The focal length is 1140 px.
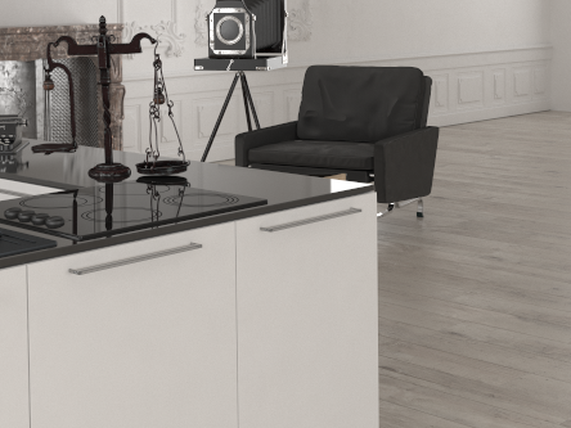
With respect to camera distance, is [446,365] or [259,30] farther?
[259,30]

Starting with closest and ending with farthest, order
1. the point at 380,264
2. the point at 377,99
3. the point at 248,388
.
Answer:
the point at 248,388
the point at 380,264
the point at 377,99

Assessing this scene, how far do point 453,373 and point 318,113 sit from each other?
3241mm

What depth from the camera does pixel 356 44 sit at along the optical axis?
442 inches

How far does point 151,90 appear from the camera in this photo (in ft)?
30.2

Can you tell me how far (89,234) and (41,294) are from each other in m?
0.20

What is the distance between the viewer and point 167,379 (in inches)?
107

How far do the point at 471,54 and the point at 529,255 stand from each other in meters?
6.62

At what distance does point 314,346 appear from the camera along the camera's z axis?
313 centimetres

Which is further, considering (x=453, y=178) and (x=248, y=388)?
(x=453, y=178)

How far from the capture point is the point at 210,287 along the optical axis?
9.19 feet

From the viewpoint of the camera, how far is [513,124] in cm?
1272

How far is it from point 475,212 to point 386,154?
4.28ft

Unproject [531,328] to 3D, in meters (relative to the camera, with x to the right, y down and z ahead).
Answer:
(1.03, 0.47, 5.08)

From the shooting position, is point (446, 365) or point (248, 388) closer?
point (248, 388)

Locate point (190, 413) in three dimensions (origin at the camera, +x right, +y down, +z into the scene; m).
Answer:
(-0.23, 0.47, 2.80)

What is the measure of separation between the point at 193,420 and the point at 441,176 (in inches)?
256

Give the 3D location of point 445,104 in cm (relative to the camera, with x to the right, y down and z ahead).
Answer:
(172, -119, 1248)

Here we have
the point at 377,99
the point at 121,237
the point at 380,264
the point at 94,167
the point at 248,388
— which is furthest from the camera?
the point at 377,99

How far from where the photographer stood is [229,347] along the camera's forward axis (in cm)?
288

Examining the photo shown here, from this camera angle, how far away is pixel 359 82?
739 centimetres

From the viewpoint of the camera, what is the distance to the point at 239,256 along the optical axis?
287cm

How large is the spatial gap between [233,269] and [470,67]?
1028cm
